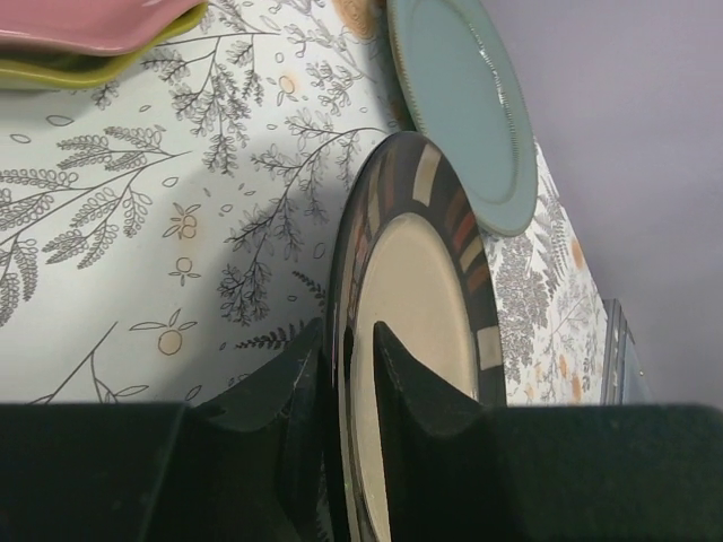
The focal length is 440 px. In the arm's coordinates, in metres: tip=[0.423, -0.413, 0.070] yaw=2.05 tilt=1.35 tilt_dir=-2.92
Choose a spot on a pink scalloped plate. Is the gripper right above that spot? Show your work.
Pink scalloped plate: pixel (86, 27)
Where the gripper would land: (268, 345)
Offset right in the image ≈ -0.092 m
Offset up in the image ≈ 0.067 m
Image right, in the arm's axes = (cos(yaw), sin(yaw)) = (cos(2.05), sin(2.05)) = (-0.461, 0.887)
Image up, in the arm's axes = (-sin(yaw), cos(yaw)) = (-0.887, -0.461)
Move = offset right · image right + offset up · image up = -0.092 · (-0.461, 0.887) + 0.067 · (-0.887, -0.461) = (-0.017, -0.112) m
Target = tip + move = (0.423, -0.413) + (-0.017, -0.112) = (0.406, -0.525) m
Distance to move = √((-0.017)² + (-0.112)²) = 0.113 m
Lined up (within 0.02 m)? 0.113 ≥ 0.02, so no
